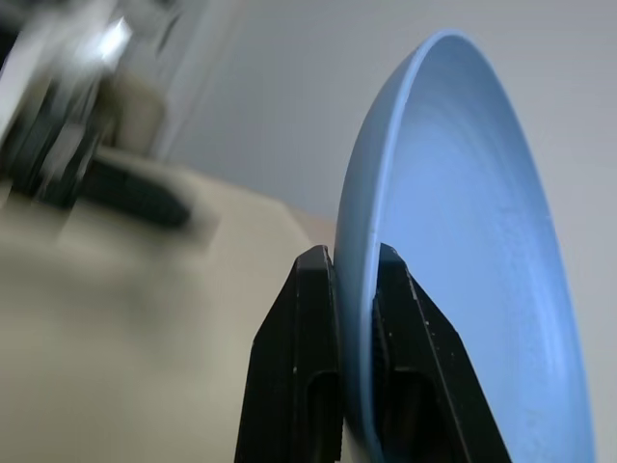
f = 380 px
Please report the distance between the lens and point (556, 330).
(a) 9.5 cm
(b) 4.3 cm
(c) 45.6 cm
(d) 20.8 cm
d

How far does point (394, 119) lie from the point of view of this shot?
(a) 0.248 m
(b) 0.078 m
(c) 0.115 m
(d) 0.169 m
b

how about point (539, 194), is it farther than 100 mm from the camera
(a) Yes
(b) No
a

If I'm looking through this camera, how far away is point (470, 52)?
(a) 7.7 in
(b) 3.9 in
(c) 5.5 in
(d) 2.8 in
c

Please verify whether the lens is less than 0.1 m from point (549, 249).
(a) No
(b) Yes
a

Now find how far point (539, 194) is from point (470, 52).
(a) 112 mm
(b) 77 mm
a

